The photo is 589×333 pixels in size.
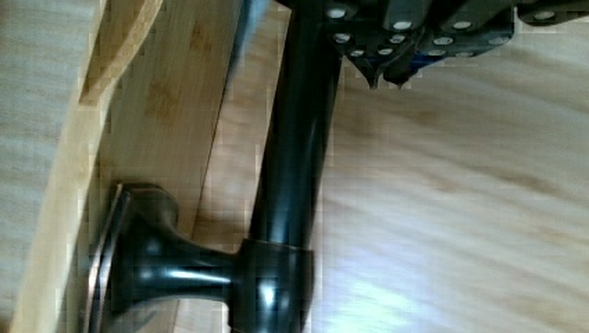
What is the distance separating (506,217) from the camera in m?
0.20

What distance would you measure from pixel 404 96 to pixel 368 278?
90 millimetres

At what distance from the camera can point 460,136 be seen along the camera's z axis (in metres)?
0.21

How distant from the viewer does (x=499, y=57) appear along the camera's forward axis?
0.21 meters

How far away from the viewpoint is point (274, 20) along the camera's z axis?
0.723ft

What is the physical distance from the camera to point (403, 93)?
21.3cm

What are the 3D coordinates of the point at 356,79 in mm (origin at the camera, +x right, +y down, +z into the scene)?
(28, -41, 215)

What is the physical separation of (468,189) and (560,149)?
47 mm

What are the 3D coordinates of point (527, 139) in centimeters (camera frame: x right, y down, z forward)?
(10.7, -1.1, 20.4)

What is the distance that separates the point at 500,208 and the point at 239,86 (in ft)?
0.45

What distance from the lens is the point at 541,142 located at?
204mm

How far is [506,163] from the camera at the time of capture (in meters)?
0.20

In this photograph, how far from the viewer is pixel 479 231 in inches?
7.85

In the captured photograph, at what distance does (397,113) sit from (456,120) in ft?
0.09

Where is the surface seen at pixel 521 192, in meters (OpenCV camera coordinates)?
(0.103, 0.014, 0.201)

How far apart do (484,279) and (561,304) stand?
0.03 meters

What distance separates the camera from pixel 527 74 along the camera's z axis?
209 mm

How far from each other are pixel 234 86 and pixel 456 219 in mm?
126
